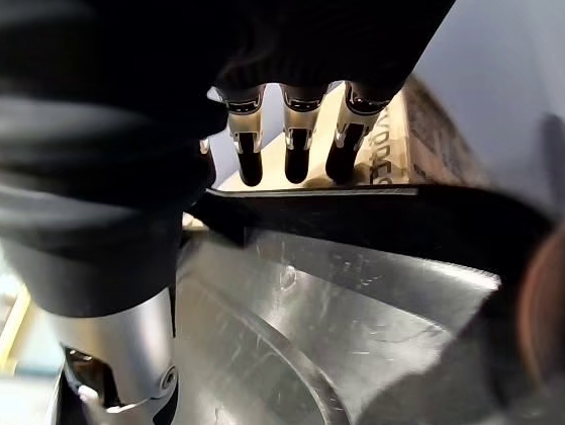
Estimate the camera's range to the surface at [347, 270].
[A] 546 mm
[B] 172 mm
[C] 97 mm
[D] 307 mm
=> [B] 172 mm
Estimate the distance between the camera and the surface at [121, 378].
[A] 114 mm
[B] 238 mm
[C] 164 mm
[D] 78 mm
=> [D] 78 mm
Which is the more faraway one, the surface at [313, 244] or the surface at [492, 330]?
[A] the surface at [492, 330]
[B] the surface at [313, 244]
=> [B] the surface at [313, 244]
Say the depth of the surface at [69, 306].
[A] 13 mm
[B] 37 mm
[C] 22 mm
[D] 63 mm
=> [D] 63 mm
